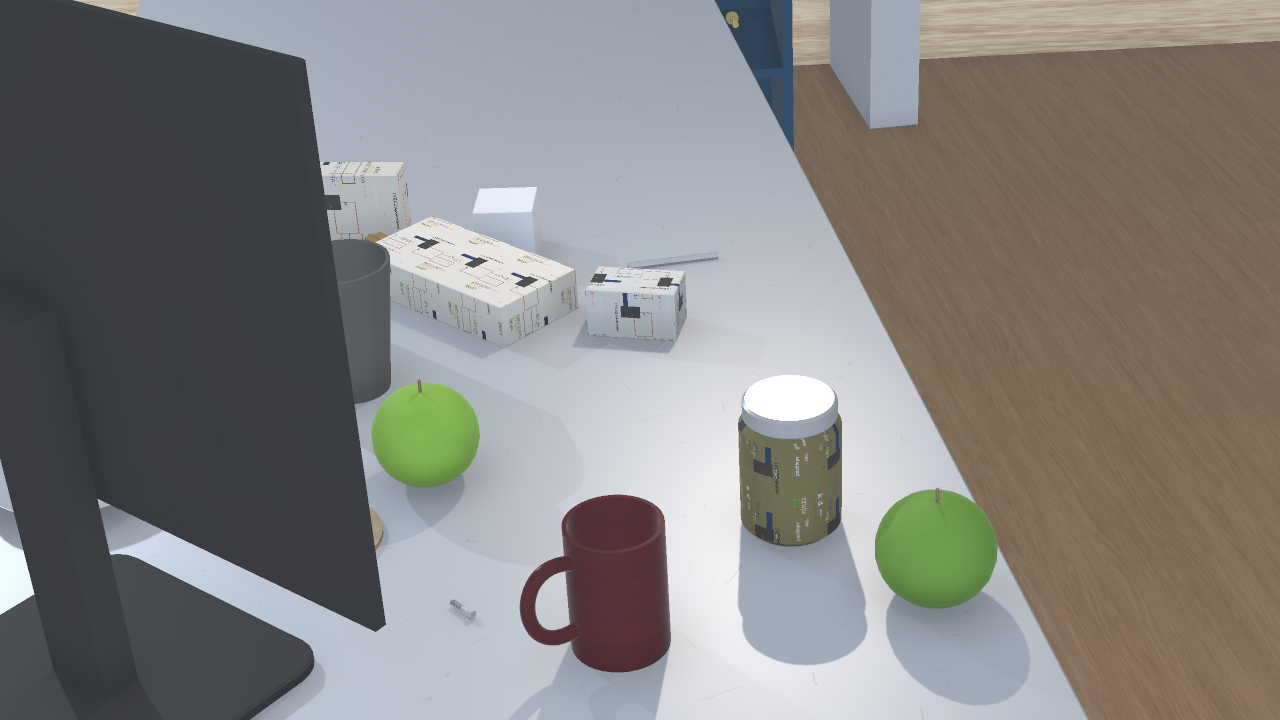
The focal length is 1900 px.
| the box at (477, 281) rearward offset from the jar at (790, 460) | 0.34 m. |
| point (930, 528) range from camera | 1.22 m. |
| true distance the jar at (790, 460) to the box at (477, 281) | 0.44 m. |
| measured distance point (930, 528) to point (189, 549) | 0.53 m. |
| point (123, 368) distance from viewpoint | 1.07 m. |
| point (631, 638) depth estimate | 1.21 m. |
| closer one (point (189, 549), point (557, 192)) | Point (189, 549). |
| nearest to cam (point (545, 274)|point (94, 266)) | Point (94, 266). |
